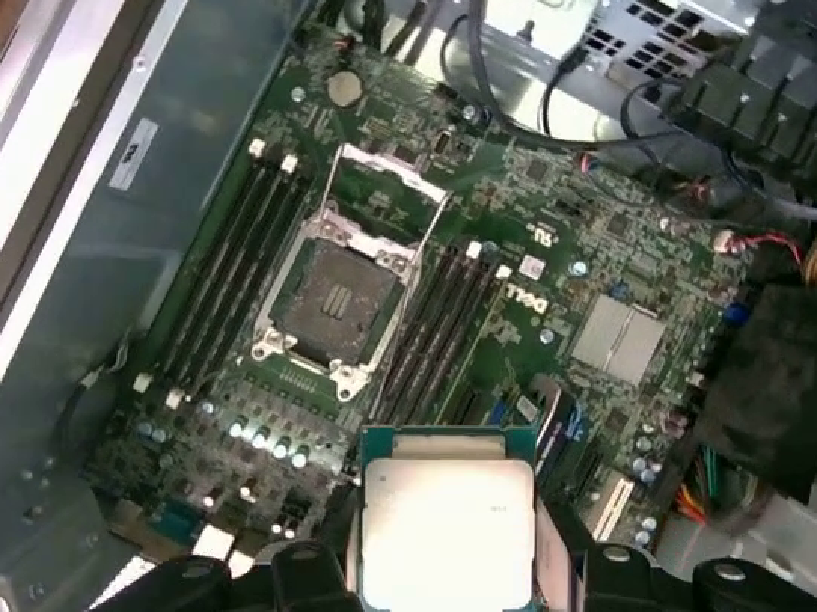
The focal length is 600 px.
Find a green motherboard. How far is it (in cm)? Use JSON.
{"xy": [397, 266], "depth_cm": 34.9}
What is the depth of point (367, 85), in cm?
35.5
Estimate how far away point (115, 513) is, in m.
0.324
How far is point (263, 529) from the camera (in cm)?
35.2
